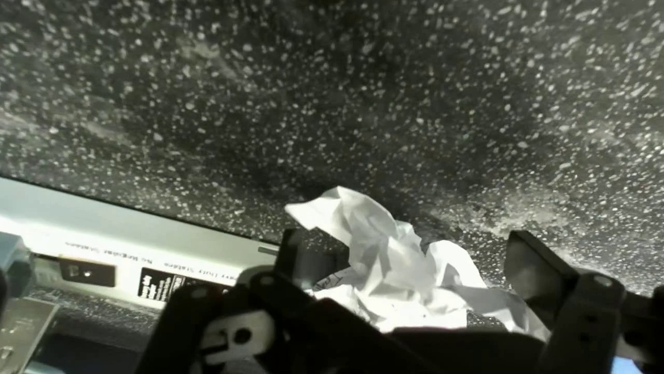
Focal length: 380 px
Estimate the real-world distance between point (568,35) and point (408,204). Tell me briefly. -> Just about 0.095 m.
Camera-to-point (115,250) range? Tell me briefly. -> Maybe 0.193 m.
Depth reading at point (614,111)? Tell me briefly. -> 0.140 m from the camera.
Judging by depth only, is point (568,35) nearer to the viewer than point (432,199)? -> yep
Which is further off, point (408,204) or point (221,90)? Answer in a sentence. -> It would be point (408,204).
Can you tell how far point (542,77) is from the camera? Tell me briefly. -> Depth: 0.130 m.
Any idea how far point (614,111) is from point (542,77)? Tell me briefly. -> Around 0.035 m.
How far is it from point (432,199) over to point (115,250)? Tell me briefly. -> roughly 0.160 m
